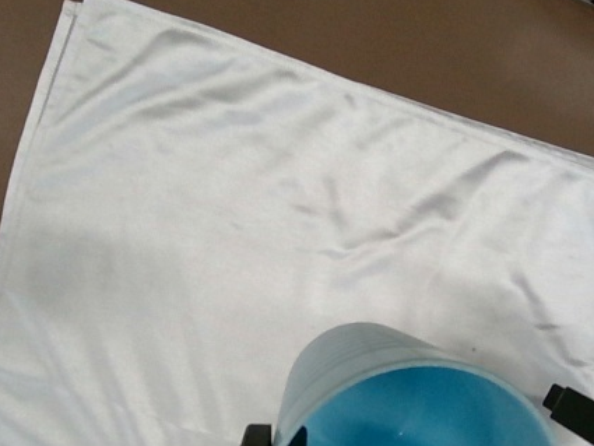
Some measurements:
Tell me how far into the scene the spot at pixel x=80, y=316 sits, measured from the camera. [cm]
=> Approximately 47.7 cm.
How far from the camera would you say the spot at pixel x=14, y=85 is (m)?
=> Approximately 0.476 m.
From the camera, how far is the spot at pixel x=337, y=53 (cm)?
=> Approximately 49.5 cm.
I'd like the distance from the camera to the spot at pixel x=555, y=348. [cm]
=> Approximately 50.9 cm.
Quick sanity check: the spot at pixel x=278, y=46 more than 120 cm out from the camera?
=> No.
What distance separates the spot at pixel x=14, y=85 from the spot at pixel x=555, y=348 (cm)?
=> Approximately 54.7 cm.
